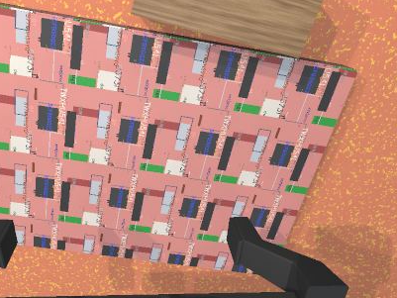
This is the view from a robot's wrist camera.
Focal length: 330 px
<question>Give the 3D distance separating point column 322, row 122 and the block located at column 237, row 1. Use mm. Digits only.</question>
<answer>104</answer>
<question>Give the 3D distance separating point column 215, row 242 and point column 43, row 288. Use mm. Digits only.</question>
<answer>158</answer>
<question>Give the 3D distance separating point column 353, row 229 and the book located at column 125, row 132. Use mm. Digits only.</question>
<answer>203</answer>
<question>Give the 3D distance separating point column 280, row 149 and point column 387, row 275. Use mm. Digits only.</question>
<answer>179</answer>
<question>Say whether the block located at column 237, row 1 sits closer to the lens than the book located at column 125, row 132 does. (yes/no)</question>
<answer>yes</answer>
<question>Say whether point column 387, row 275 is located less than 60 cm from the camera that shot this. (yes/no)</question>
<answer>yes</answer>
